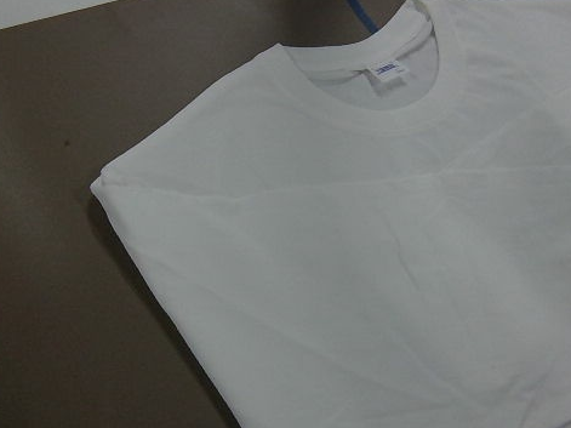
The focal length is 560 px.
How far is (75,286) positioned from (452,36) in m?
0.38

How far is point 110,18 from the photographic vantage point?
0.44 metres

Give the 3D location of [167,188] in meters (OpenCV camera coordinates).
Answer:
(-0.079, -0.017, 0.375)

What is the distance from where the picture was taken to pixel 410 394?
1.102ft

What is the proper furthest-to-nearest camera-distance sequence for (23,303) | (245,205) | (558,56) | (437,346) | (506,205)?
1. (558,56)
2. (506,205)
3. (245,205)
4. (437,346)
5. (23,303)

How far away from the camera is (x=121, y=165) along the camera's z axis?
1.233 feet

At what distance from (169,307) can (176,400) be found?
0.05 m

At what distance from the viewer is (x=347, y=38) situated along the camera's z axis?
1.584 ft

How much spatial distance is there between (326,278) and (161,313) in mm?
106

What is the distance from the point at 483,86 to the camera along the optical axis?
0.49 metres

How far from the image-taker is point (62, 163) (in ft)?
1.22

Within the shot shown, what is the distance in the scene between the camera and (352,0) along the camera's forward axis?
0.51 m

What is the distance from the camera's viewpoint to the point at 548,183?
442mm

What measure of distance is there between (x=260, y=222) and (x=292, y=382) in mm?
107

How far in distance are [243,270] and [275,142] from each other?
0.351 feet

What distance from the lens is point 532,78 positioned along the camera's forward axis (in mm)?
503

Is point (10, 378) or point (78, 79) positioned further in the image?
point (78, 79)

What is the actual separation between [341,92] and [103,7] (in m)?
0.20

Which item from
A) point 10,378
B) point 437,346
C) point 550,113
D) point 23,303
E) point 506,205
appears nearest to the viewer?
point 10,378

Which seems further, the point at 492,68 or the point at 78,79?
the point at 492,68

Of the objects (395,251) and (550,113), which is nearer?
(395,251)

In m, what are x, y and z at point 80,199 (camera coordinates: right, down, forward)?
(-0.132, -0.009, 0.361)

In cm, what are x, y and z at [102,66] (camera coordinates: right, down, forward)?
(-13.6, -11.0, 41.7)
